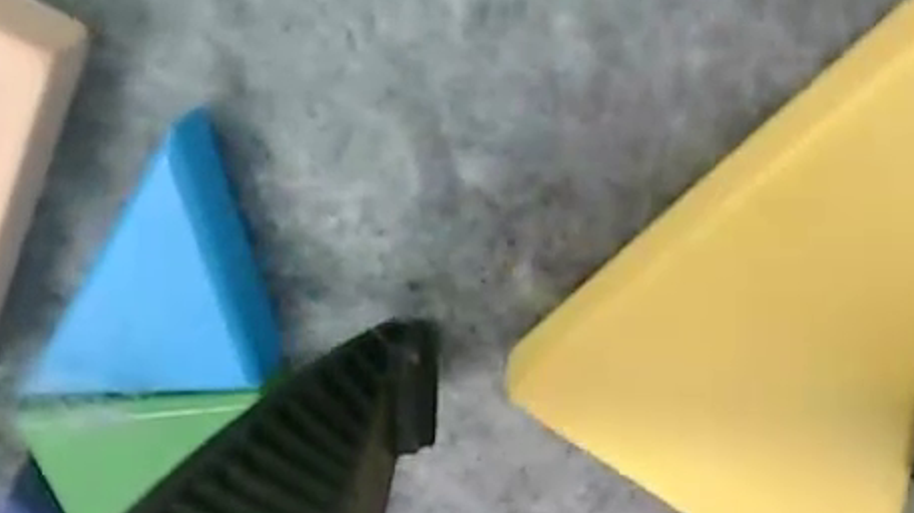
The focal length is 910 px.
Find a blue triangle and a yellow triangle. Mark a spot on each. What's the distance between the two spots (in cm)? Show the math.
Blue triangle: at (167, 315), depth ≈ 10.6 cm
Yellow triangle: at (738, 361), depth ≈ 10.3 cm
Difference in the image plane ≈ 6.6 cm
Depth difference = 10.6 - 10.3 = 0.3 cm
Total distance = √(difference in the image plane² + depth difference²) = √(6.6² + 0.3²) = 6.6 cm
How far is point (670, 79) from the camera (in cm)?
9.6
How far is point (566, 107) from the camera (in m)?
0.10
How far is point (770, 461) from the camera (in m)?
0.11
